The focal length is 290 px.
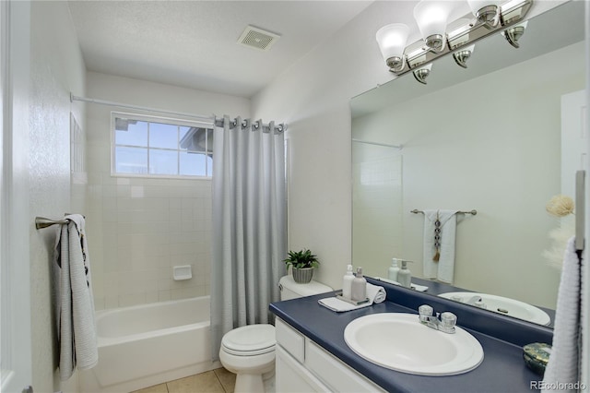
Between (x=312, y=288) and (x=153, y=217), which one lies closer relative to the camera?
(x=312, y=288)

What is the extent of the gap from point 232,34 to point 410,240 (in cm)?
183

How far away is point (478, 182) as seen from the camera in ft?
4.03

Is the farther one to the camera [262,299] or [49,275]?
[262,299]

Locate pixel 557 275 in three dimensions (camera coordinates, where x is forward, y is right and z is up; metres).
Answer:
(1.00, 0.90, -0.27)

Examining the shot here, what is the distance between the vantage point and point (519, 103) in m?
1.11

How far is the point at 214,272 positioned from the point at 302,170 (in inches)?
43.1

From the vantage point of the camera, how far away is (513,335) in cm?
106

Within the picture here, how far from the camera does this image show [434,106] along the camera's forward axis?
141cm

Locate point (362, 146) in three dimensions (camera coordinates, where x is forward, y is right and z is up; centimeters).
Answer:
(180, 42, 31)

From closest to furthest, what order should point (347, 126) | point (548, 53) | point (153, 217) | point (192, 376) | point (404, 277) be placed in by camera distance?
point (548, 53), point (404, 277), point (347, 126), point (192, 376), point (153, 217)

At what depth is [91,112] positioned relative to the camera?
271cm

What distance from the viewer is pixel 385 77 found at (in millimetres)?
1646

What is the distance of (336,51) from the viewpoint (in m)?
2.03

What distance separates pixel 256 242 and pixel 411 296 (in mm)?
1420

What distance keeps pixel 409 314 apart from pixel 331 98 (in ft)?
4.80

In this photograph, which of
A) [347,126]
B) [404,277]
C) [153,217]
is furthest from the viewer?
[153,217]

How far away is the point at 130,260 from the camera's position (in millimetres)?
2824

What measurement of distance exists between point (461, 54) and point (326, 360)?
1392 mm

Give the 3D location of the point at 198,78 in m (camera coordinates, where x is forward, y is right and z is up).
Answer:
(2.86, -0.95, 1.15)

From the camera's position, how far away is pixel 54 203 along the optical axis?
1341 mm

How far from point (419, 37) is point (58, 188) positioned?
1935 mm

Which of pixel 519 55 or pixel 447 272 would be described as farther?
pixel 447 272
